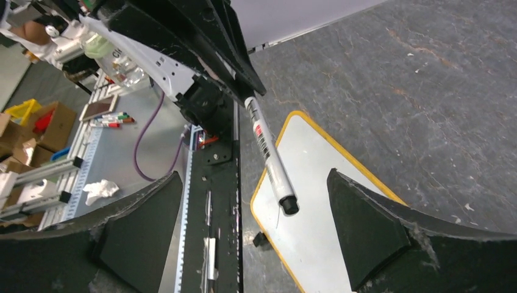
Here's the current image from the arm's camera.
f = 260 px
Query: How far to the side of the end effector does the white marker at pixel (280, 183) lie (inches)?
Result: Close to 0.6 in right.
